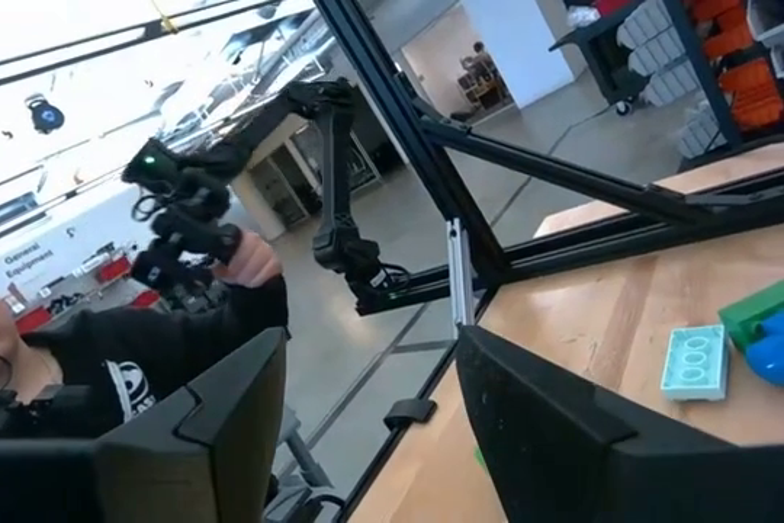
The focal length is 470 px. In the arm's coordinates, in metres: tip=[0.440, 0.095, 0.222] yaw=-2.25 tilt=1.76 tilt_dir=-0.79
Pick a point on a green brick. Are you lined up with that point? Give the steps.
Green brick: pixel (744, 314)
Where the gripper would land if lowered vertically: below the image
Gap right in the image ≈ 0.205 m
Gap up in the image ≈ 0.186 m
Image right, in the arm's axes = (cos(yaw), sin(yaw)) = (cos(-2.25), sin(-2.25)) = (-0.628, -0.778)
Image up, in the arm's axes = (-sin(yaw), cos(yaw)) = (0.778, -0.628)
Move = gap right · image right + gap up · image up = 0.205 · (-0.628, -0.778) + 0.186 · (0.778, -0.628) = (0.016, -0.276) m
Goal = tip + move = (0.440, 0.095) + (0.016, -0.276) = (0.456, -0.181) m
Length of the move = √(0.016² + (-0.276)²) = 0.276 m
Lined up (within 0.02 m)? 0.276 ≥ 0.02, so no
